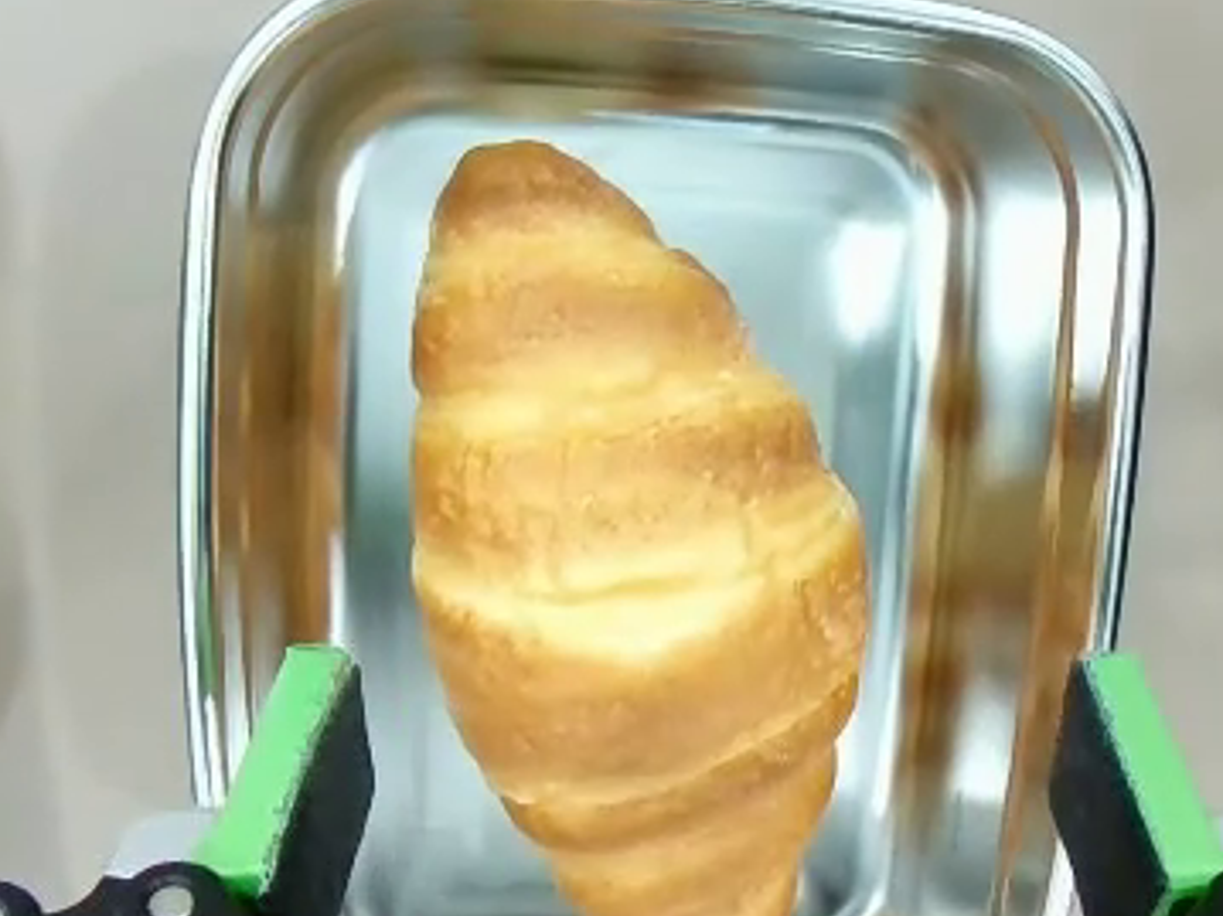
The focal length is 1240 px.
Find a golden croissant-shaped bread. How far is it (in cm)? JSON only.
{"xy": [635, 529], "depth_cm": 16.2}
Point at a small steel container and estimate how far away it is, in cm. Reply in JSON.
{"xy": [907, 185], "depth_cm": 20.3}
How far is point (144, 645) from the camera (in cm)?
19.7
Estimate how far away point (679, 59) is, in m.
0.178
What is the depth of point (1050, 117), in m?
0.166
